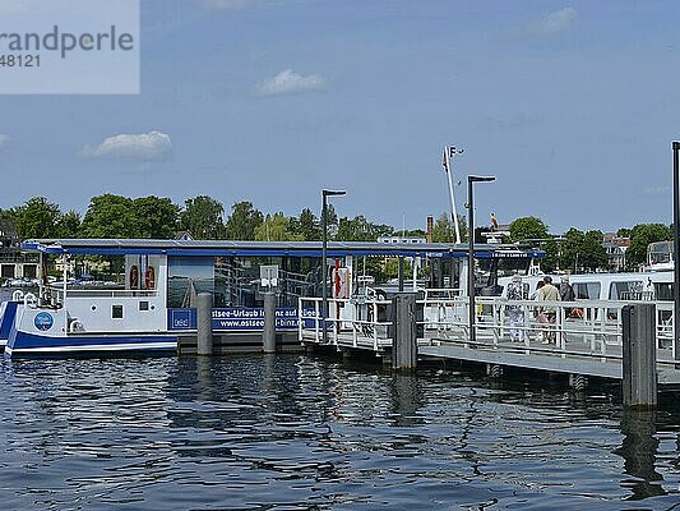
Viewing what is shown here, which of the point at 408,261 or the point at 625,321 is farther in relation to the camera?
the point at 408,261

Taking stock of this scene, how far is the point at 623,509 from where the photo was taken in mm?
14456

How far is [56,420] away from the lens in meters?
22.1

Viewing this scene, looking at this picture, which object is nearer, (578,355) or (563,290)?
(578,355)

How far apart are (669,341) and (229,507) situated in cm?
1566

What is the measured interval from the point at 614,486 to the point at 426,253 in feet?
75.0

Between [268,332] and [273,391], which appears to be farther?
[268,332]

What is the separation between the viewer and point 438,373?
95.8ft

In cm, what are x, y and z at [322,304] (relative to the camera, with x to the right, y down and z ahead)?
(-50, 138, 3450)

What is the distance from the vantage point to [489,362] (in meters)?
26.0

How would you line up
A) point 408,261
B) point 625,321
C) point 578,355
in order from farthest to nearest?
point 408,261
point 578,355
point 625,321

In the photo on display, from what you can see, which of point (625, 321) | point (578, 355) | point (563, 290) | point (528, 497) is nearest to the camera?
point (528, 497)

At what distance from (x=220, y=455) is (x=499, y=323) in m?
12.0

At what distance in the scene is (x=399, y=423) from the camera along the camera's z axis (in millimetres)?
21384

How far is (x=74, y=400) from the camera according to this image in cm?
2491

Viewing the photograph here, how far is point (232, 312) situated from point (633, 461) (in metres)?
19.5

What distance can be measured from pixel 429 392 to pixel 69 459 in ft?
31.8

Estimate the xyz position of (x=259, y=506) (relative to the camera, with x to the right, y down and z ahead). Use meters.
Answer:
(-0.97, 3.02, 14.74)

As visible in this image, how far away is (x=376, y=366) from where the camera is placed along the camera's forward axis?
31274 millimetres

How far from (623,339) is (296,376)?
10.2m

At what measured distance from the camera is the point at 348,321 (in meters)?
31.9

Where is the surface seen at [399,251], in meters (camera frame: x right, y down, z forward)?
(1.84, -0.14, 37.58)

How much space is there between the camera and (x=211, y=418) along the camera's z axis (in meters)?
22.2
